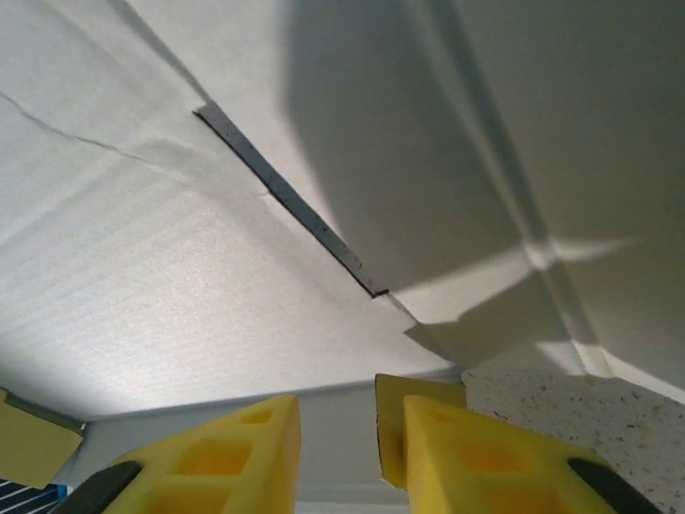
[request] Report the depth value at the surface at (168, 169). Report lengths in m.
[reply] about 0.077 m
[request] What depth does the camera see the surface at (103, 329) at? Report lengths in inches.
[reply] about 5.2 in
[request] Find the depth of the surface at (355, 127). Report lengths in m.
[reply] about 0.064 m
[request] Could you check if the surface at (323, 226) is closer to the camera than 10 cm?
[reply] yes
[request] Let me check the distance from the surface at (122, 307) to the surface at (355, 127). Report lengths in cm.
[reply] about 9.4 cm
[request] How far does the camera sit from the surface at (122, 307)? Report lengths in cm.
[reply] about 12.1 cm
